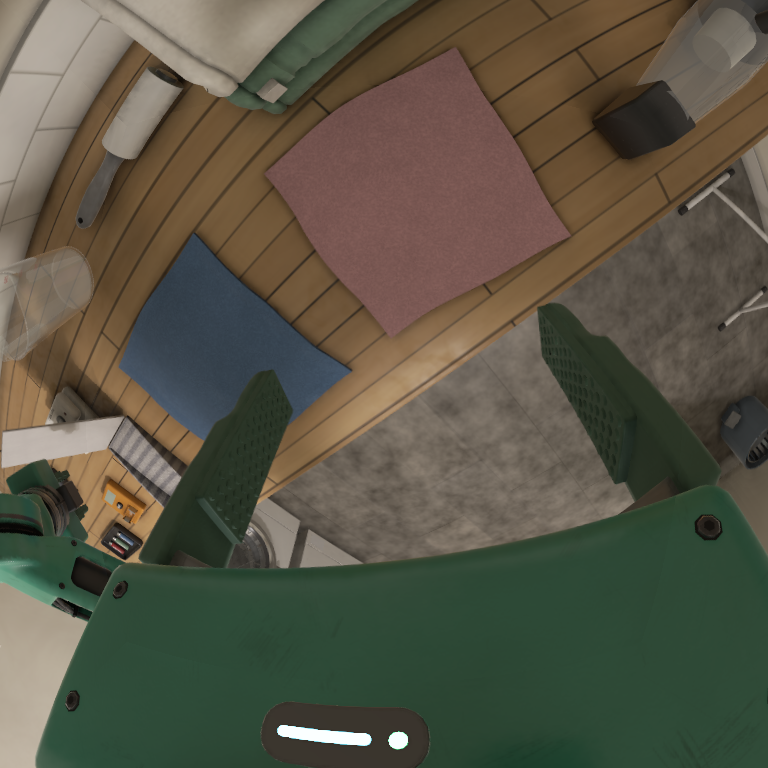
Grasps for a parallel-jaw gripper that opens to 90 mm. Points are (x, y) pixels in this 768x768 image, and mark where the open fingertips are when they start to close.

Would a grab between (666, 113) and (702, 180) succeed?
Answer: No

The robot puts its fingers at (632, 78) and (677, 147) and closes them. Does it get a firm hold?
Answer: Yes

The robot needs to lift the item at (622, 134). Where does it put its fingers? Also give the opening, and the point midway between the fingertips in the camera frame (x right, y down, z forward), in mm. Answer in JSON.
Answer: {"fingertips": [[620, 90], [669, 151]], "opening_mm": 82, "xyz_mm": [261, -261, 250]}

